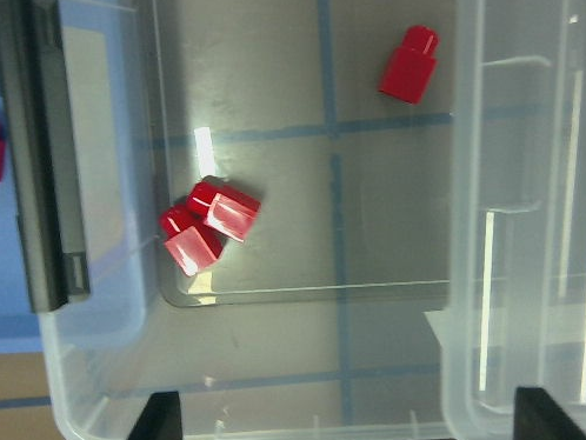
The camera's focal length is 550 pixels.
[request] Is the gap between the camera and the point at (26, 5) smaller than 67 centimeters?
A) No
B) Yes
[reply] B) Yes
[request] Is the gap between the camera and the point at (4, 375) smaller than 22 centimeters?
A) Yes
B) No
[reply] B) No
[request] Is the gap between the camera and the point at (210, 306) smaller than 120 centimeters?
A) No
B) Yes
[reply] B) Yes
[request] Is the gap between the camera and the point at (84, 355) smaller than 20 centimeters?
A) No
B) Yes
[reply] A) No
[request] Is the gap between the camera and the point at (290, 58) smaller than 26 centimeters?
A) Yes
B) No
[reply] B) No
